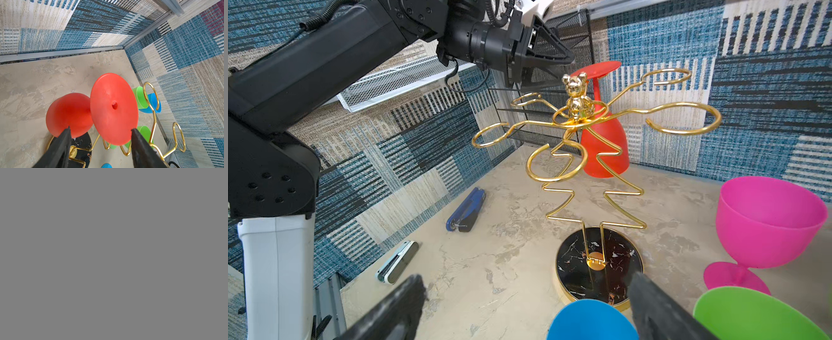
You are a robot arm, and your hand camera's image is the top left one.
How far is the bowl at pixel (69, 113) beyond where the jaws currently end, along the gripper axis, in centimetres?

6.5 cm

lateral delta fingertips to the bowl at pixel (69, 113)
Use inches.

1.9 in left

